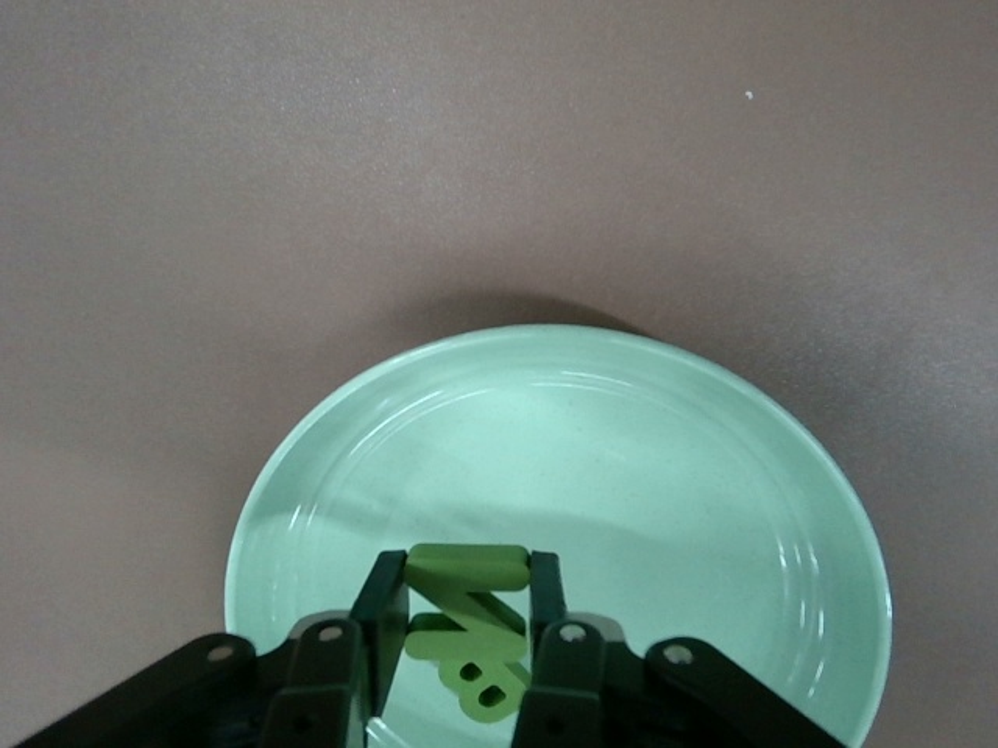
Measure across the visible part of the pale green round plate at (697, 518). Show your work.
Actual span ~ 17.4 cm
Edge pixels: (268, 463), (881, 561)
Span in the image = sqrt((881 - 268)**2 + (561 - 463)**2) = 621 px
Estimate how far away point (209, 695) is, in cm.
10.1
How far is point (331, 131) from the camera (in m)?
0.176
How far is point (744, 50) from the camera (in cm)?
16.4
